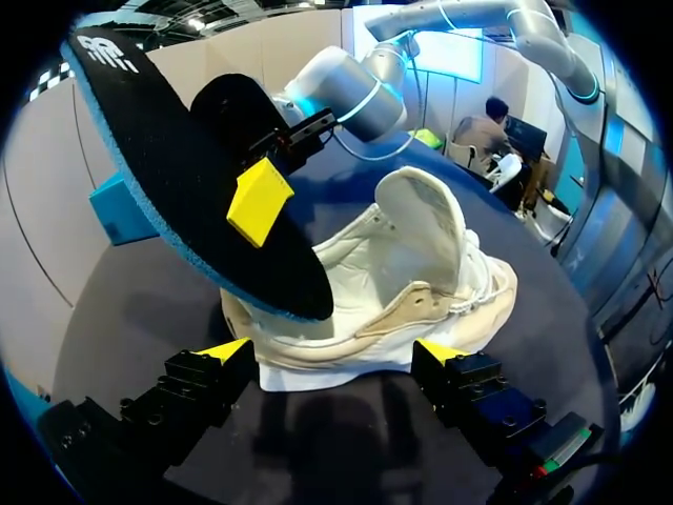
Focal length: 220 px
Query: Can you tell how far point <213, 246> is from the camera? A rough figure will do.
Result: 7 centimetres, roughly.
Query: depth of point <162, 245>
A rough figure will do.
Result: About 32 centimetres.
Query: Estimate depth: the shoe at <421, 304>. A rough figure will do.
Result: Estimated at 11 centimetres.
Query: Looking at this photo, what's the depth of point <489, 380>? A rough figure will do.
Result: That's 6 centimetres.
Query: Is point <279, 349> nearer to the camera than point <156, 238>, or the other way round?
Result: Point <279, 349>, by the look of it.
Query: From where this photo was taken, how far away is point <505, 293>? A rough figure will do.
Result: The camera is 17 centimetres from point <505, 293>.
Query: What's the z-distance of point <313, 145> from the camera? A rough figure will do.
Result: It's 16 centimetres away.
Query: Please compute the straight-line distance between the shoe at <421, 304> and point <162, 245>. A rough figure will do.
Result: About 42 centimetres, straight-line.
